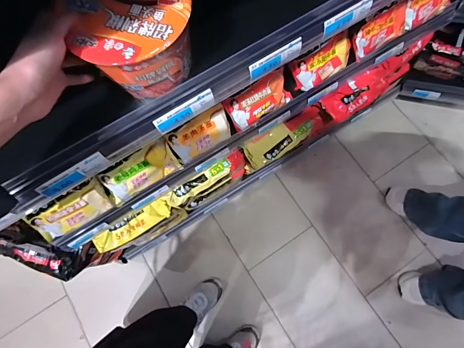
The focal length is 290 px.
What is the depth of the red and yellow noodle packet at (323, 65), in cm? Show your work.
Endpoints: (293, 79), (350, 45)
Actual size ≈ 16.4 cm
Size in the image = √((350 − 293)² + (79 − 45)²) = 66 px
Distance from the camera = focal length × actual size ÷ size in the image = 290 × 16.4 ÷ 66 = 72.1 cm
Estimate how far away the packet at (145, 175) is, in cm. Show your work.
Endpoints: (108, 191), (172, 152)
Actual size ≈ 17.0 cm
Size in the image = √((172 − 108)² + (191 − 152)²) = 75 px
Distance from the camera = focal length × actual size ÷ size in the image = 290 × 17.0 ÷ 75 = 65.7 cm
